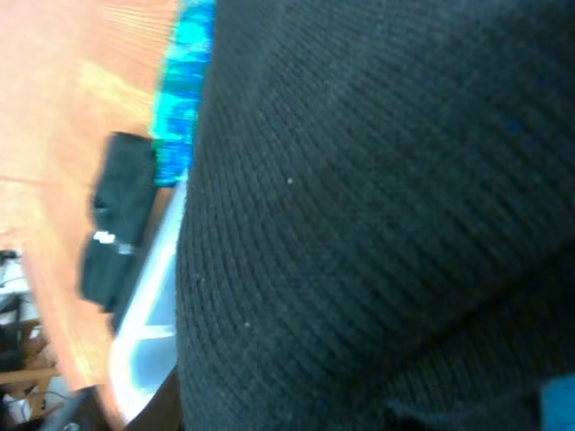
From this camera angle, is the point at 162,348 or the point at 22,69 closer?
the point at 162,348

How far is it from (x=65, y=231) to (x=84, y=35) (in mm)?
343

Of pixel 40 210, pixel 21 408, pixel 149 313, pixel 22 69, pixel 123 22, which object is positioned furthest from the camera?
pixel 40 210

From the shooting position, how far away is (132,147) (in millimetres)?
462

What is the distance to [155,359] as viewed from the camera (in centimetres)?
22.1

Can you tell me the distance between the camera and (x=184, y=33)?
364mm

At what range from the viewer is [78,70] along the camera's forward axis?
2.132 feet

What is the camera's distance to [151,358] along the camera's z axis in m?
0.220

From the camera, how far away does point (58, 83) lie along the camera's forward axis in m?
0.655

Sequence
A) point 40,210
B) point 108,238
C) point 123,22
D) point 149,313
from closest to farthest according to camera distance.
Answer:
point 149,313
point 108,238
point 123,22
point 40,210

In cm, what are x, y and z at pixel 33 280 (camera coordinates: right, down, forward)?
(-46.7, 11.9, 67.3)

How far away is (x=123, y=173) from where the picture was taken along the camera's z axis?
18.16 inches

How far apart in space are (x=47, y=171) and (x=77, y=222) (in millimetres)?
189

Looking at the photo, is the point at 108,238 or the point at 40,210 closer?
the point at 108,238

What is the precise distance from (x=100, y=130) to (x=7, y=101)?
0.678 feet

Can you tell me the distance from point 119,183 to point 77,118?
0.828 ft

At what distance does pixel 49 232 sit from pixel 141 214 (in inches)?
12.43

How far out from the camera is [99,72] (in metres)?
0.594

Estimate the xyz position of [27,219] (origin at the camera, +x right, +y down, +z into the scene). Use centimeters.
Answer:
(-51.9, 0.7, 73.0)

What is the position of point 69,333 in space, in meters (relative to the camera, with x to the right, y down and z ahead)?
(-0.327, 0.177, 0.555)

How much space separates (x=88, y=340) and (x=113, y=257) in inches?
5.72

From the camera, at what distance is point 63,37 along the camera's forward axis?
2.054ft

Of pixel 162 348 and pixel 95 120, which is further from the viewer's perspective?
pixel 95 120
